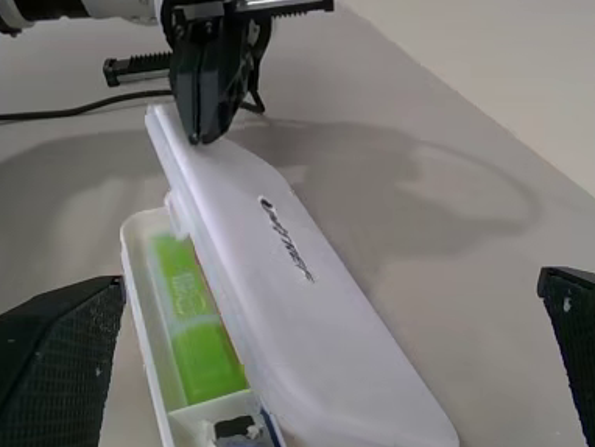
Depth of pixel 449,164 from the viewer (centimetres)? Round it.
38
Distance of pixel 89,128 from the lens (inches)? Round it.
17
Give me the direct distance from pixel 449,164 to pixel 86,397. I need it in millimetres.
329
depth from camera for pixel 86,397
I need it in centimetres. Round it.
8
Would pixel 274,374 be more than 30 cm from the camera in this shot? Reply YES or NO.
NO.
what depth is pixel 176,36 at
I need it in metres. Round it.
0.30
